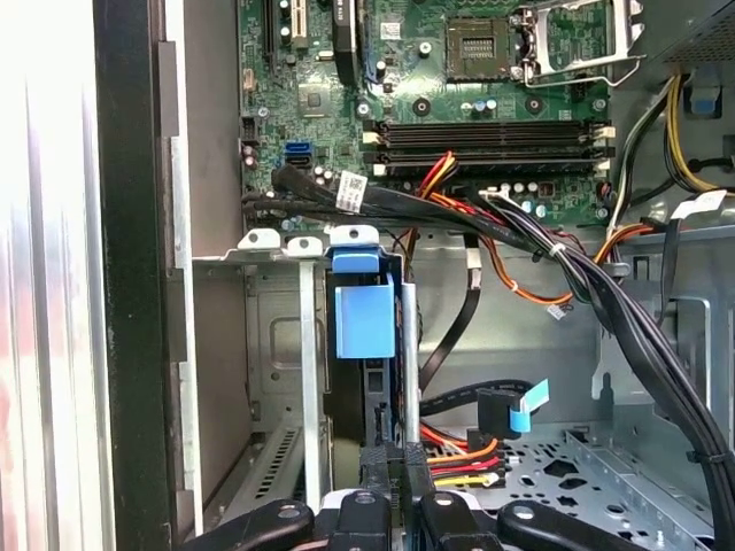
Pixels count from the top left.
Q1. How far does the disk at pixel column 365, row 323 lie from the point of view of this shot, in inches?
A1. 6 inches or so.

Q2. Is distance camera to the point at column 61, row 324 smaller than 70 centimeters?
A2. Yes

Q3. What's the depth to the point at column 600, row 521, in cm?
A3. I'd say 22 centimeters.

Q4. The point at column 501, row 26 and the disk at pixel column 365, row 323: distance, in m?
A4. roughly 0.24 meters

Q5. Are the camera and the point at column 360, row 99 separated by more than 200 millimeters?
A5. Yes

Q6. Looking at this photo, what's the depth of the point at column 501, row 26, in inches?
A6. Estimated at 12 inches.

